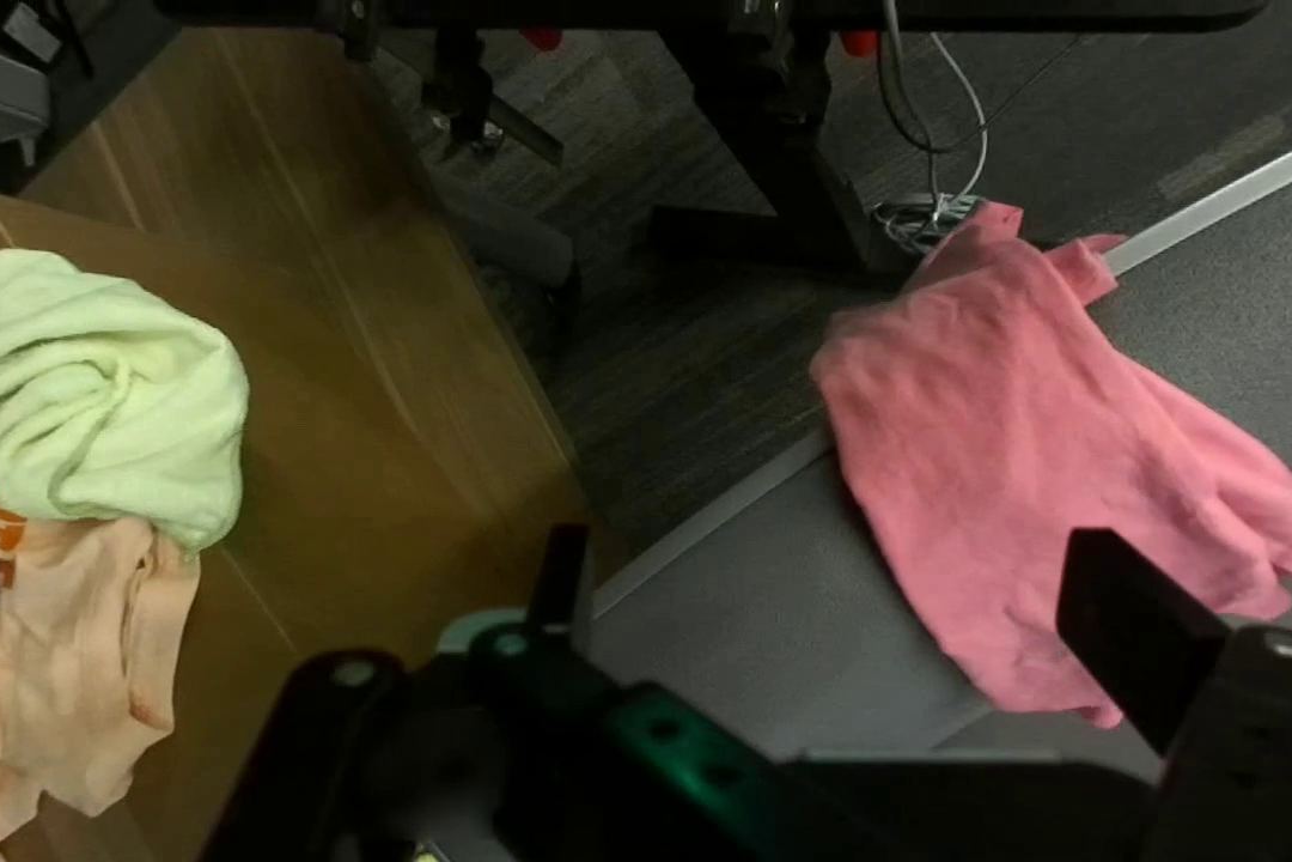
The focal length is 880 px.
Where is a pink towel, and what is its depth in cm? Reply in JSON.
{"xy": [1019, 438], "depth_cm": 24.6}
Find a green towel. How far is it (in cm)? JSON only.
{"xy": [67, 387], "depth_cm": 46.4}
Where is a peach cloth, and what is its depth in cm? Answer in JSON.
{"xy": [35, 674], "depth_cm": 48.2}
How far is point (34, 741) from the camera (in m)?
0.474
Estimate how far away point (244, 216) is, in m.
0.823
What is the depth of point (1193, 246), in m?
0.249
